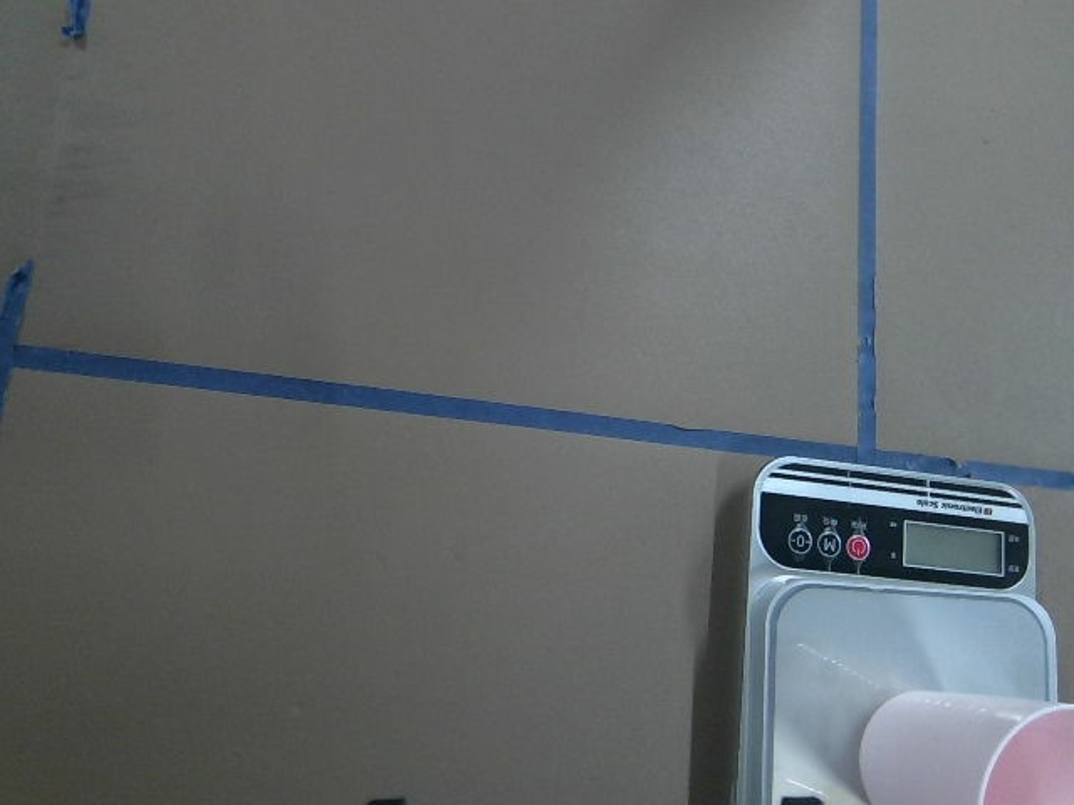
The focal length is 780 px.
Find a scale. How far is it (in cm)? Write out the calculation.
Location: (893, 579)
Endpoints: (745, 630), (1055, 647)
Span in pixels = sqrt((1055 - 745)**2 + (647 - 630)**2) = 310 px
Physical span ~ 14.8 cm
Depth = focal length * physical span / span in pixels = 780 * 14.8 / 310 = 37.2 cm
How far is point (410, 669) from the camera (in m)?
0.342
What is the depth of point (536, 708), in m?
0.349
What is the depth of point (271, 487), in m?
0.344
